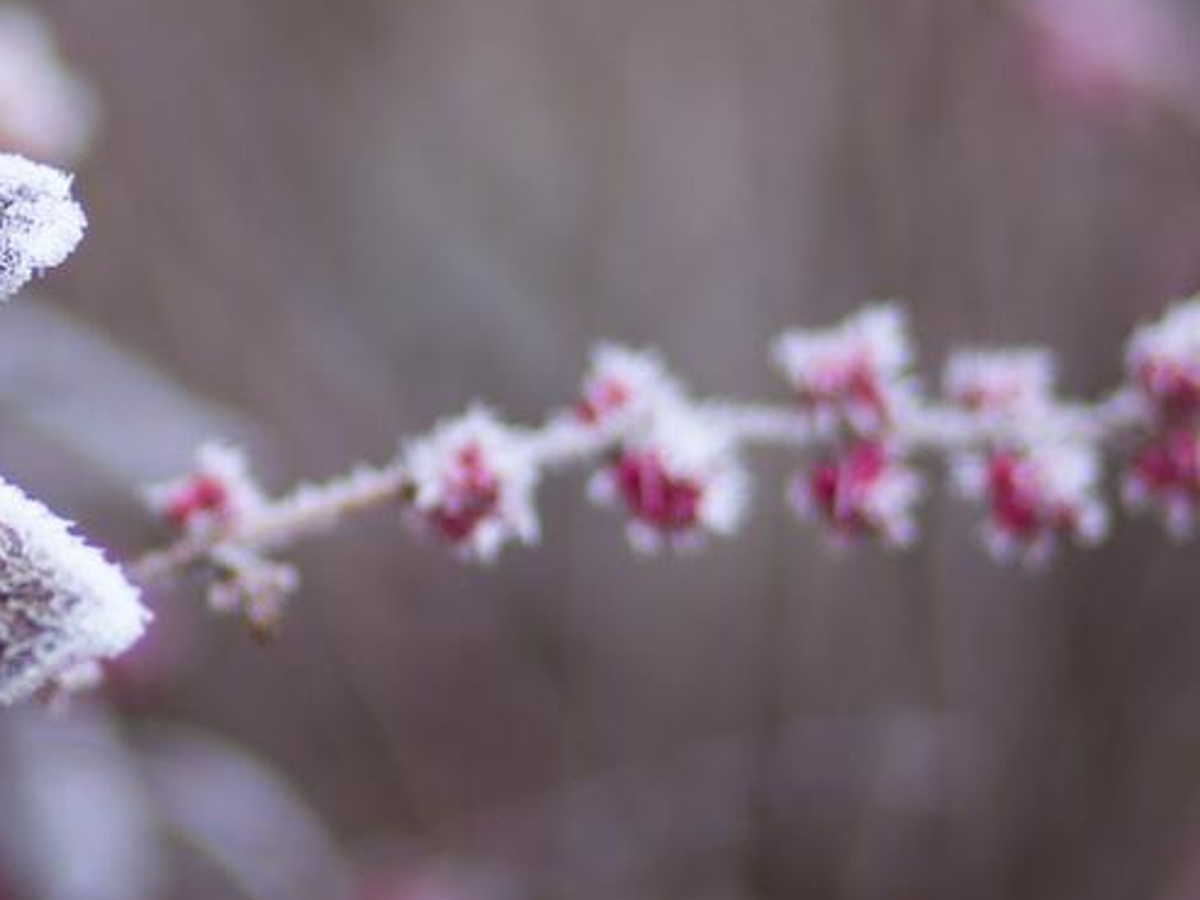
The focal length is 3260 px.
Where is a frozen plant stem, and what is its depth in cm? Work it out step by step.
Position in the image: (719, 443)
Edges: (164, 516), (1193, 414)
Span in the image = √((1193 − 164)² + (516 − 414)²) = 1034 px
Physical span ≈ 8.0 cm
Depth = focal length × physical span / span in the image = 3260 × 8.0 / 1034 = 25.2 cm
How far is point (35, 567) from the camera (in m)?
0.214
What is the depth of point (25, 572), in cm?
21.4
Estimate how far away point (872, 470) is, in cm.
25.4
